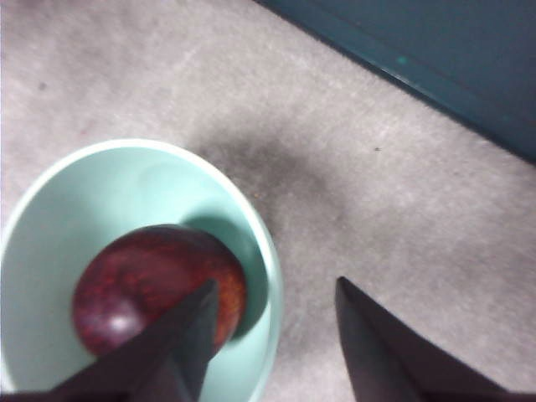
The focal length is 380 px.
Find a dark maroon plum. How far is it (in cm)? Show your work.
Pixel: (146, 271)
Opposite edges: (75, 291), (245, 287)
Apparent size = √((245 - 75)² + (291 - 287)²) = 170 px
True size ≈ 6.5 cm
Distance from the camera = focal length · true size / apparent size = 380 · 6.5 / 170 = 14.5 cm
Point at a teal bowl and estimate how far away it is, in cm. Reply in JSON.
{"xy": [114, 188], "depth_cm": 16.6}
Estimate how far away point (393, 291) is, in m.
0.164
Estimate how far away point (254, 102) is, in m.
0.188
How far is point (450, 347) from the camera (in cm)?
15.7
